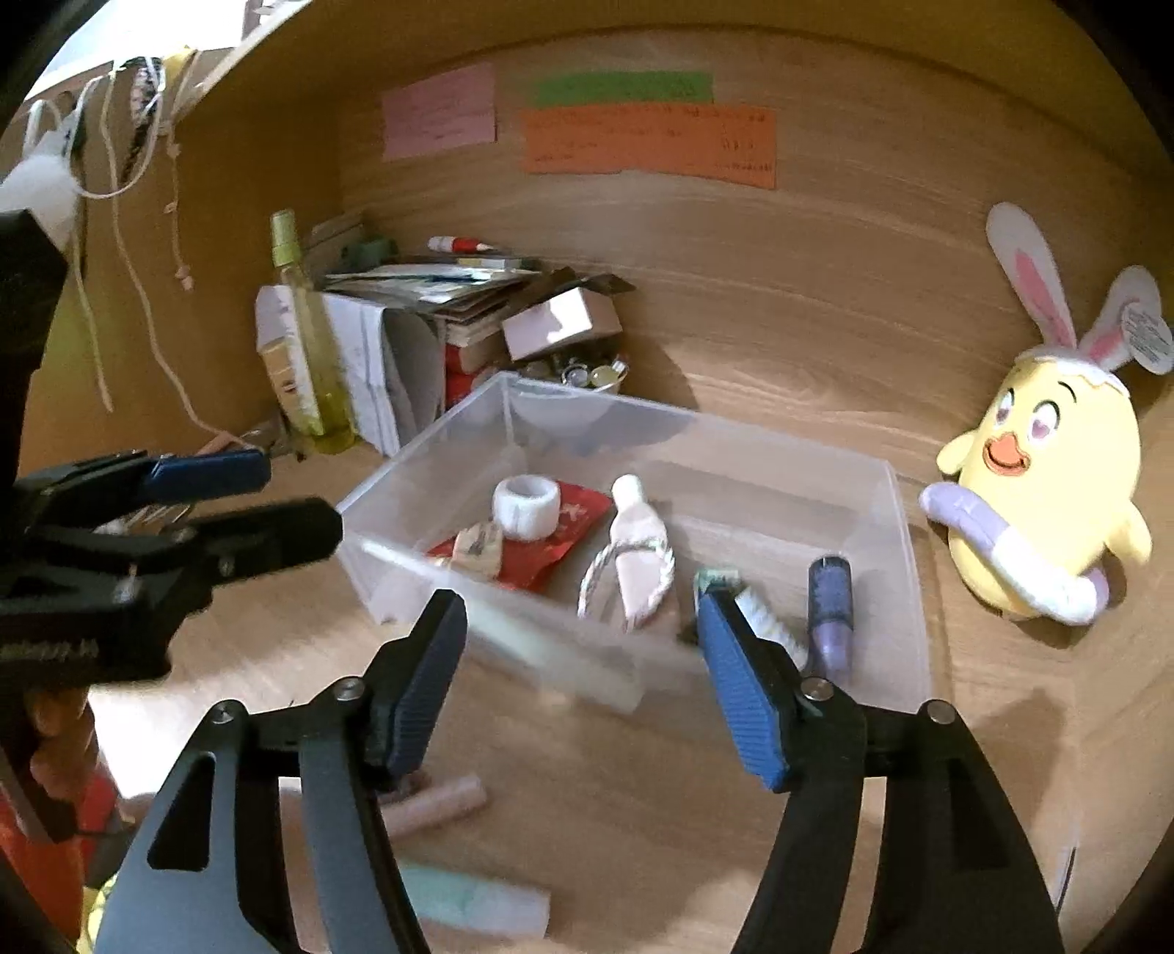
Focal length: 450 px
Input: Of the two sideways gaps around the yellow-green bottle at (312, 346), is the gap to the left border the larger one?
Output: No.
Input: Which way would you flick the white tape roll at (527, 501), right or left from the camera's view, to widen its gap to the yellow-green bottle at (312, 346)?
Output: Right.
